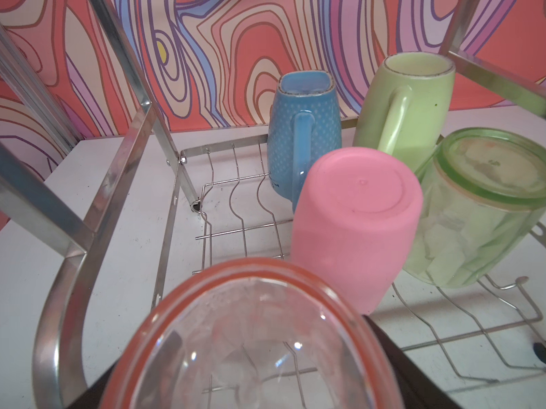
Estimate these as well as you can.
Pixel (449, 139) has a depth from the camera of 6.3 inches.
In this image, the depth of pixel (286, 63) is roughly 16.5 inches.
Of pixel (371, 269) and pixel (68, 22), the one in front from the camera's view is pixel (371, 269).
